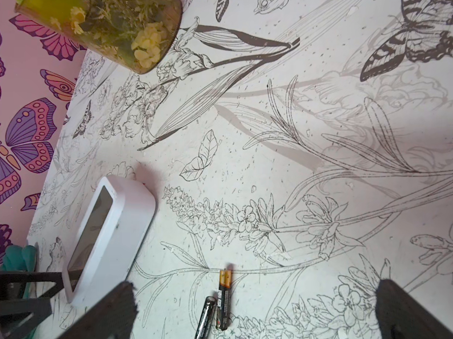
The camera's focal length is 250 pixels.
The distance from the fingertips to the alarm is 0.24 m.
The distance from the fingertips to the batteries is 0.16 m.
